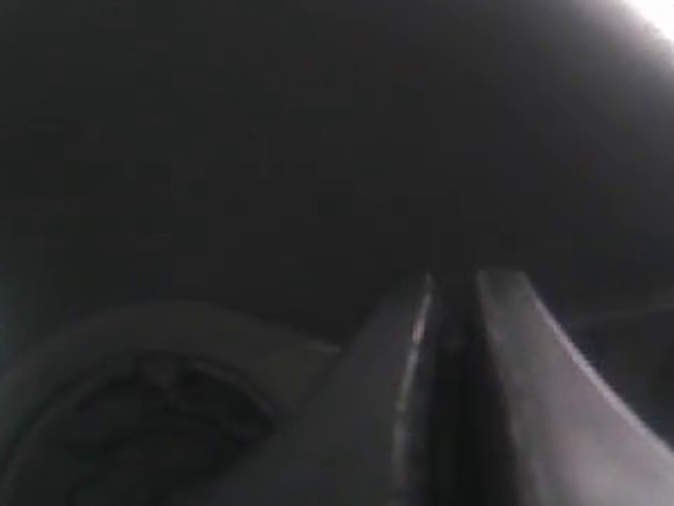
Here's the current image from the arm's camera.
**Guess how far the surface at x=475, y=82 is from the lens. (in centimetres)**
Somewhere near 14.6 centimetres.

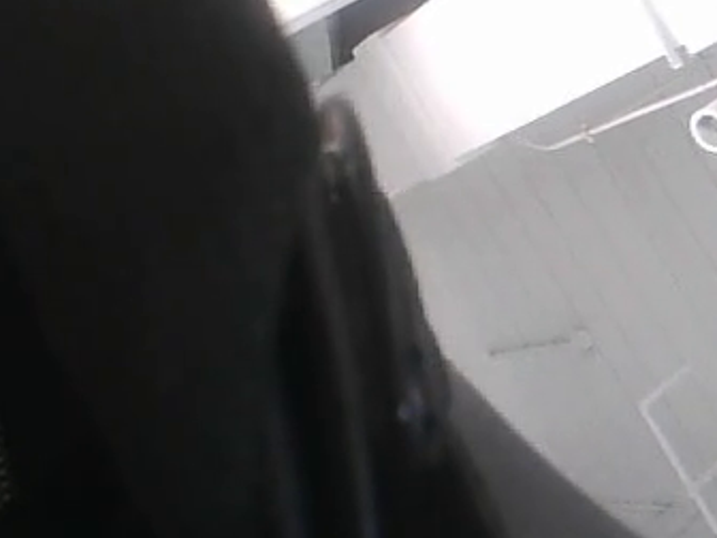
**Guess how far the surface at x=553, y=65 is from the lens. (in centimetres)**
Somewhere near 303.1 centimetres.

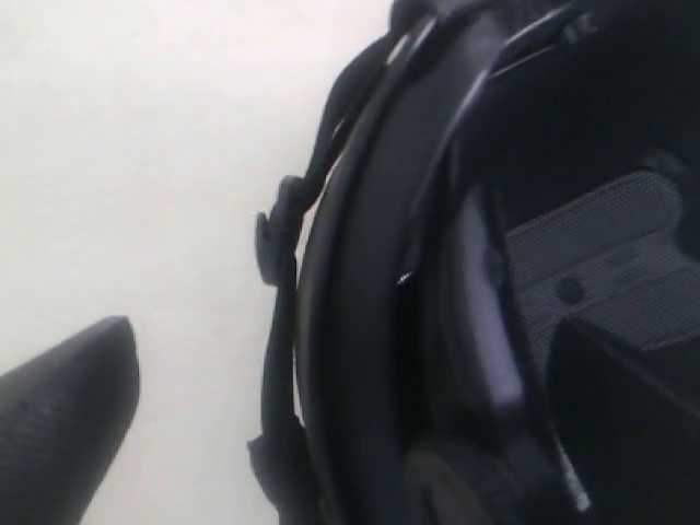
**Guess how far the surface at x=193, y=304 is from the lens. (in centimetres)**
Somewhere near 26.2 centimetres.

